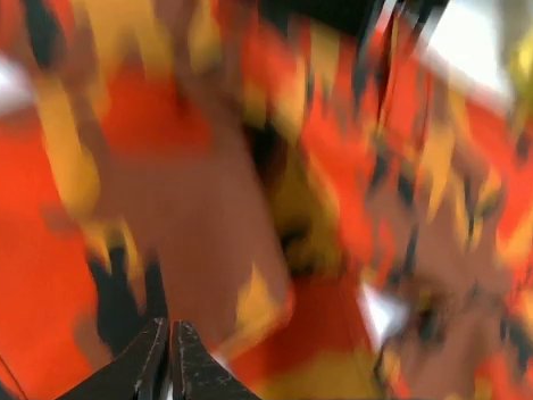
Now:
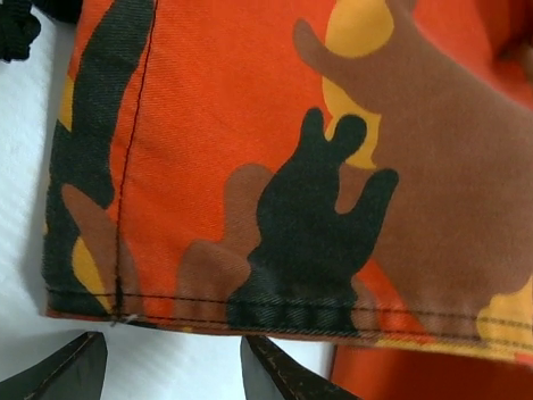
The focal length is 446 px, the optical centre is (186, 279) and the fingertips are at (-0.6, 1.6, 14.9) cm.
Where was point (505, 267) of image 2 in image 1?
[236, 272]
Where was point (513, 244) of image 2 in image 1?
[234, 256]
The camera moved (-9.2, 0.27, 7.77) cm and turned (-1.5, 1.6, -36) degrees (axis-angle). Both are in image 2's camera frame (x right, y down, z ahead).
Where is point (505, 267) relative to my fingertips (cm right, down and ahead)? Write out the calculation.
In image 1: (236, 272)
Lens distortion: small
With the camera's turn undone = (236, 272) rotated by (1.5, -1.6, 36) degrees = (222, 288)
Parallax in x = 222 - 505 = -283 px
Pixels from centre = 222 - 186 = 36 px
Depth = (focal length * move right - pixels from centre * move ahead) / parallax = (446 * (-9.2) - 36 * 7.77) / (-283) = (-4103.2 - 279.72) / (-283) = -4382.92 / (-283) = 15.5 cm
Right of the camera = (x - centre x) * depth / focal length = (505 - 186) * 15.5 / 446 = 11.1 cm
Down from the camera = (y - centre y) * depth / focal length = (267 - 279) * 15.5 / 446 = -0.4 cm
Offset = (right, down, depth) - fingertips = (11.1, -0.4, 15.5) - (-0.6, 1.6, 14.9) = (11.7, -2.0, 0.6) cm
Between the fingers? no
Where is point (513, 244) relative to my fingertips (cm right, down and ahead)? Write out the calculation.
In image 1: (234, 256)
Lens distortion: small
With the camera's turn undone = (234, 256) rotated by (1.5, -1.6, 36) degrees = (230, 274)
Parallax in x = 230 - 513 = -283 px
Pixels from centre = 230 - 186 = 44 px
Depth = (focal length * move right - pixels from centre * move ahead) / parallax = (446 * (-9.2) - 44 * 7.77) / (-283) = (-4103.2 - 341.88) / (-283) = -4445.08 / (-283) = 15.7 cm
Right of the camera ≈ 11.7 cm
Down from the camera ≈ -1.2 cm
Offset = (right, down, depth) - fingertips = (11.7, -1.2, 15.7) - (-0.6, 1.6, 14.9) = (12.3, -2.8, 0.8) cm
Between the fingers? no
